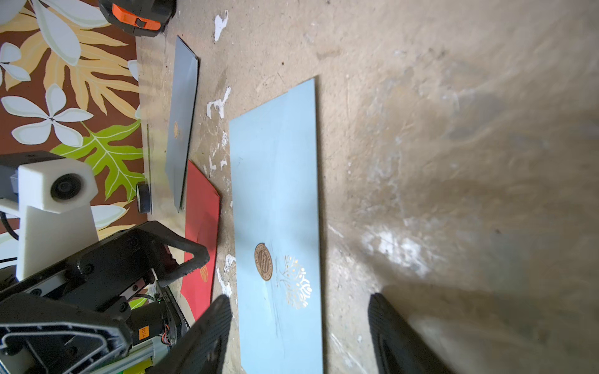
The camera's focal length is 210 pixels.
**Question:** Would the camera flash's light be stronger by the time it reached the grey envelope than at the round brown seal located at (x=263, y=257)?
**Answer:** no

**Question:** Would the round brown seal have a bigger row number than the grey envelope in an image array where row 0 is the top?
**Answer:** yes

**Question:** Which of the round brown seal or the grey envelope survives longer if the picture is cropped downward from its top?
**Answer:** the round brown seal

**Question:** Stretching a string straight from the camera to each, which of the round brown seal or the grey envelope needs more string?
**Answer:** the grey envelope

**Question:** Is the grey envelope closer to the image's left edge than to its right edge?
**Answer:** yes

**Question:** To set a sponge in the same half of the image as the grey envelope, should the robot put it in the left or right half?
**Answer:** left

